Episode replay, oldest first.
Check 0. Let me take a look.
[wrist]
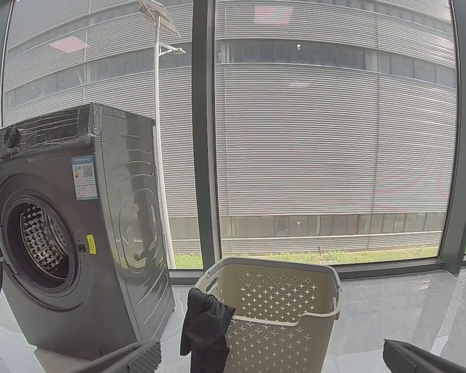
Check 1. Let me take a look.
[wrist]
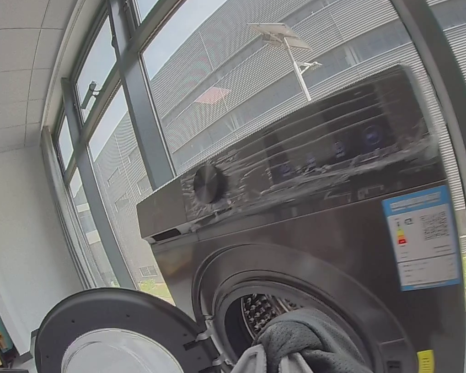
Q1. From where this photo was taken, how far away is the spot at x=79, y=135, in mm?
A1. About 2632 millimeters.

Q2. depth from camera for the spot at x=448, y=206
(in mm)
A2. About 172 millimeters.

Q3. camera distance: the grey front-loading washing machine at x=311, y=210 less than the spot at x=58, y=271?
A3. Yes.

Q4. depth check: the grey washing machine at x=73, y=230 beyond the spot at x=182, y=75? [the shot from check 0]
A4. No.

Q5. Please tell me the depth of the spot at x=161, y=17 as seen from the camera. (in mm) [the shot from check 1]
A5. About 1391 millimeters.

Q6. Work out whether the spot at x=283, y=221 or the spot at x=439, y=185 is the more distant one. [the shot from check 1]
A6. The spot at x=283, y=221.

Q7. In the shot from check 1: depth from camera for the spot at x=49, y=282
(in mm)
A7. About 2869 millimeters.

